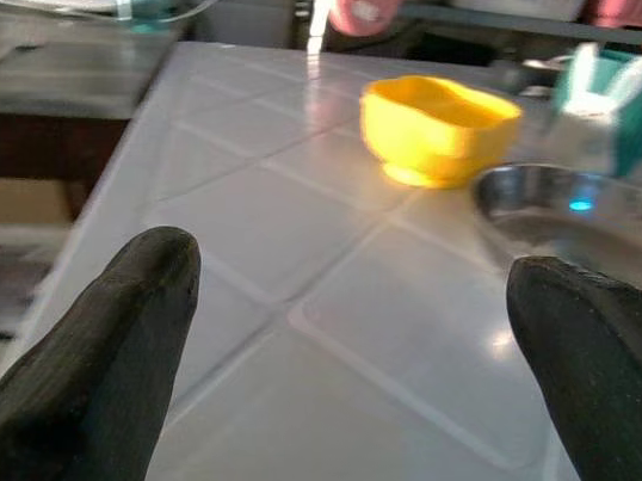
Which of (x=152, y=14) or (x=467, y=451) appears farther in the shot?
(x=152, y=14)

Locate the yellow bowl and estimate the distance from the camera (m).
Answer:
[440, 130], 0.281 m

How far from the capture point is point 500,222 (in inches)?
11.18

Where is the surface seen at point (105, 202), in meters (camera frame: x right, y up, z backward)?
(-0.121, 0.022, -0.271)

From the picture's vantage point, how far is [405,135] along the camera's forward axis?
11.97 inches

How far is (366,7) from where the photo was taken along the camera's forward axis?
2.218 ft

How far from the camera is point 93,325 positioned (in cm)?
6.5

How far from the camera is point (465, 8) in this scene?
766 mm

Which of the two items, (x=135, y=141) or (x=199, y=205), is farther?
(x=135, y=141)

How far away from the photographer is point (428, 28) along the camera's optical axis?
98.7 cm

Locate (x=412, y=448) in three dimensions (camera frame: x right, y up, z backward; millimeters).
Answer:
(30, -67, -157)

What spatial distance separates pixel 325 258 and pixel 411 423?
0.333 ft

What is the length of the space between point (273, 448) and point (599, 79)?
0.339 meters

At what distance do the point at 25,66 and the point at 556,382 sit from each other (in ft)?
1.893

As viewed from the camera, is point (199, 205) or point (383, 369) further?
point (199, 205)

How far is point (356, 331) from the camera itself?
0.663 ft

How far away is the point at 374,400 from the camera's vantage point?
172 mm

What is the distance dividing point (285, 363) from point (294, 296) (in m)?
0.041
